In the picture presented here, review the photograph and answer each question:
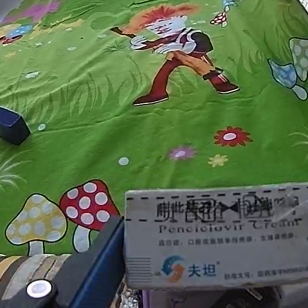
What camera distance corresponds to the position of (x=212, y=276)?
10.0cm

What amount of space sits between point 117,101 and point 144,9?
24.5 cm

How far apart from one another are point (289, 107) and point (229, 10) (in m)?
0.22

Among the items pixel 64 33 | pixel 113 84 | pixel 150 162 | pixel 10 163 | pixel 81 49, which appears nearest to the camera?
pixel 150 162

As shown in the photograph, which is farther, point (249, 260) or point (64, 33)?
point (64, 33)

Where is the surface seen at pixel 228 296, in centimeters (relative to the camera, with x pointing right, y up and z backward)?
(6.3, -13.3, -29.4)

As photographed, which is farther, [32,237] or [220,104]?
[220,104]

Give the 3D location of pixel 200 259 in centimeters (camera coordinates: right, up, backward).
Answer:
(1.3, -3.3, -10.3)

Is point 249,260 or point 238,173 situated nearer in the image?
point 249,260

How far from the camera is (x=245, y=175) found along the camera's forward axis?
29.7 cm

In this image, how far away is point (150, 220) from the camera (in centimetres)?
11.0

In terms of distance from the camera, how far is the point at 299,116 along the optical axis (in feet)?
1.06

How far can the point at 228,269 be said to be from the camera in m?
0.10

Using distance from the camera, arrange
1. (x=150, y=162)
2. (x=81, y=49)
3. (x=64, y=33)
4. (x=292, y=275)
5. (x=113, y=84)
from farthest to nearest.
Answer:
1. (x=64, y=33)
2. (x=81, y=49)
3. (x=113, y=84)
4. (x=150, y=162)
5. (x=292, y=275)

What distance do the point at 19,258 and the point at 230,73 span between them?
30.9 cm

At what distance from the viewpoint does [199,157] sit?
0.32m

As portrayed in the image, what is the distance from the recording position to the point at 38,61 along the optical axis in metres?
0.50

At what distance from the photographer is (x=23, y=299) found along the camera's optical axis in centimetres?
7.9

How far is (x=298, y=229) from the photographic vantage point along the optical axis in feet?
0.33

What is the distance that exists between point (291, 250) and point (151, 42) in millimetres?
430

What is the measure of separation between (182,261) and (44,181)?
0.26 meters

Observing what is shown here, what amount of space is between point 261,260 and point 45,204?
256 millimetres

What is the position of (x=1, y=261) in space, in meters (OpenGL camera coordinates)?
(-0.122, -0.083, -0.240)
